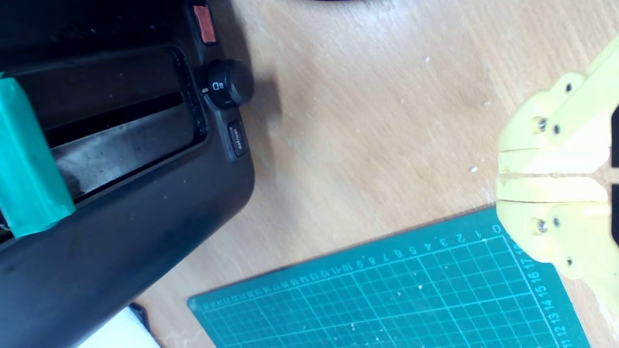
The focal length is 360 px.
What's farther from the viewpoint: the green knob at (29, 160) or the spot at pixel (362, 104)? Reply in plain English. That would be the spot at pixel (362, 104).
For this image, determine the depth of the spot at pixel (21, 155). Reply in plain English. Maybe 14 centimeters.
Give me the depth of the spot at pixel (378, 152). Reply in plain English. Depth: 31 centimeters.
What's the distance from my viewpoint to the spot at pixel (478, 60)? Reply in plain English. 25 centimeters from the camera.
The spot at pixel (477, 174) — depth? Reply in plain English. 28 centimeters or so.
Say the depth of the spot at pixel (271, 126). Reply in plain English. Looks like 34 centimeters.
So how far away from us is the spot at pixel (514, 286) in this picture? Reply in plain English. Approximately 30 centimeters.
